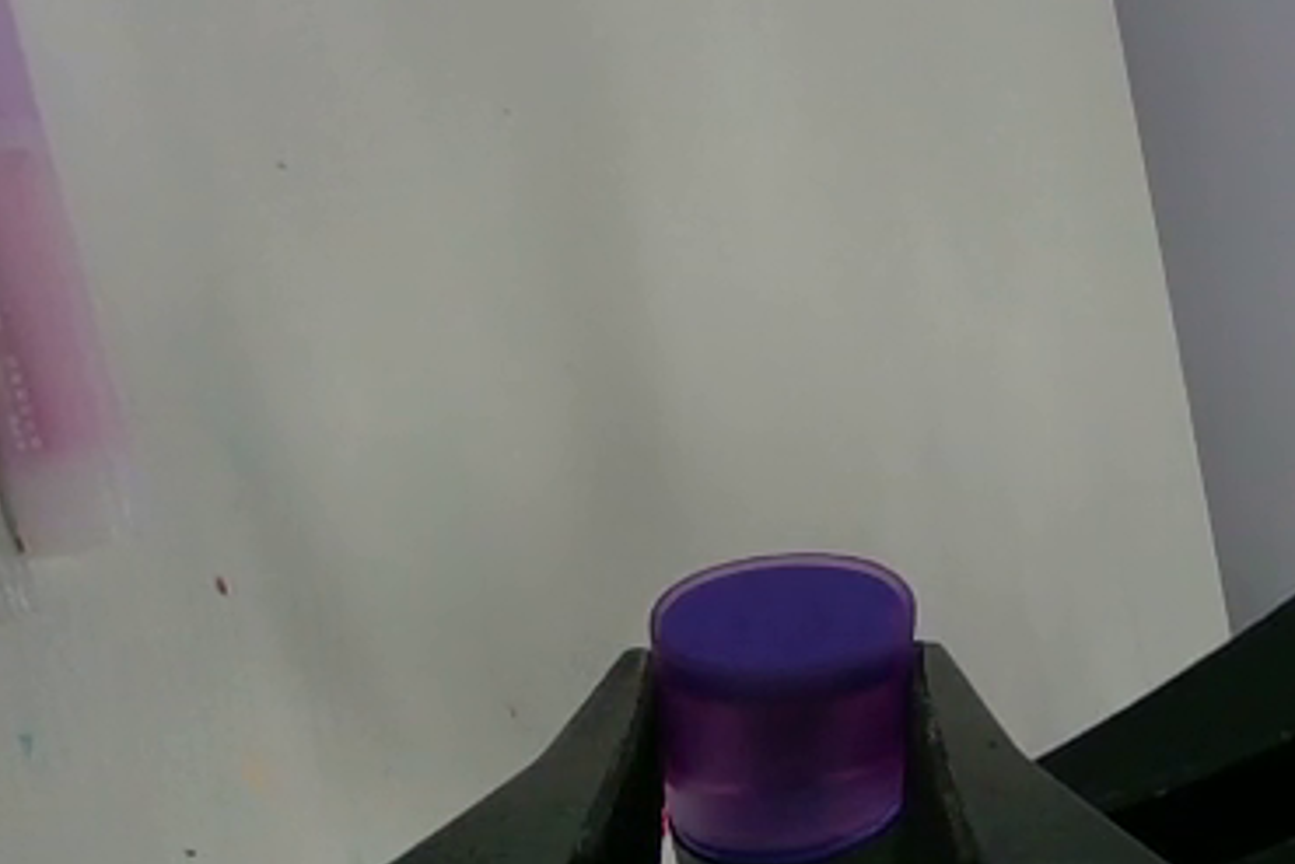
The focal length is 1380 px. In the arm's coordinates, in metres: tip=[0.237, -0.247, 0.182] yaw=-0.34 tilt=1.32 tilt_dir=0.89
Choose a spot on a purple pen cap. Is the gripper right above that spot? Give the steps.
Purple pen cap: pixel (778, 655)
Where the gripper would land: (38, 763)
Error right in the image ≈ -0.015 m (as if seen from straight overhead; perspective puts the point's pixel right of the landing spot)
Error up in the image ≈ -0.001 m
Image right, in the arm's axes = (cos(yaw), sin(yaw)) = (cos(-0.34), sin(-0.34)) = (0.943, -0.333)
Image up, in the arm's axes = (-sin(yaw), cos(yaw)) = (0.333, 0.943)
Move = error right * image right + error up * image up = -0.015 * (0.943, -0.333) + (-0.001) * (0.333, 0.943) = (-0.014, 0.004) m
Goal = tip + move = (0.237, -0.247) + (-0.014, 0.004) = (0.223, -0.243) m
Distance to move = sqrt((-0.014)^2 + 0.004^2) = 0.015 m
Lined up (within 0.02 m)? 0.015 < 0.02, so yes
